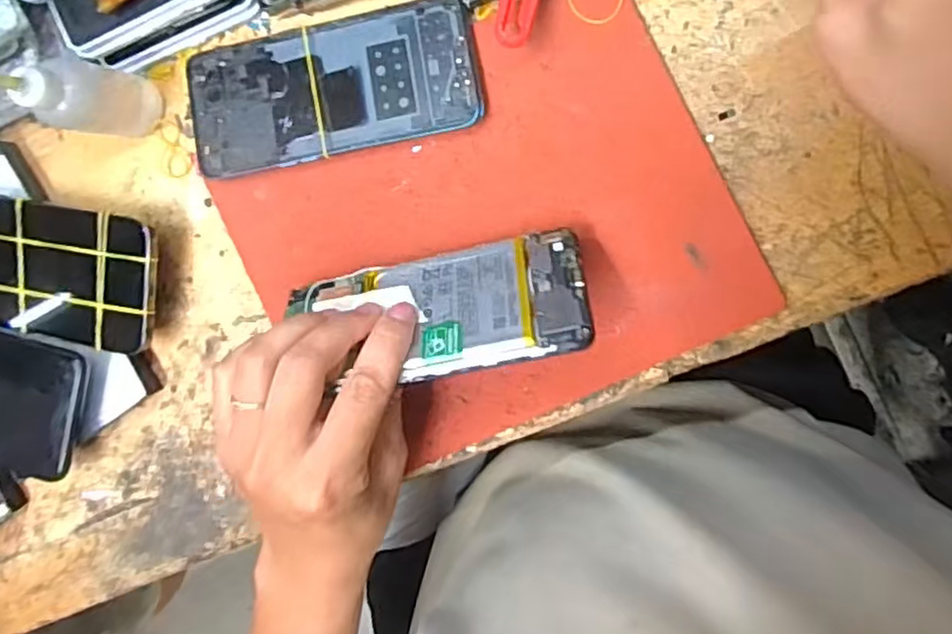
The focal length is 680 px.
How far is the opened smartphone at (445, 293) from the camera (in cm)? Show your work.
Opposite edges: (286, 313), (580, 254)
Physical size parallel to the image plane ≈ 14.6 cm
Apparent size = √((580 - 286)² + (313 - 254)²) = 300 px
Distance = focal length · physical size / apparent size = 680 · 14.6 / 300 = 33.1 cm
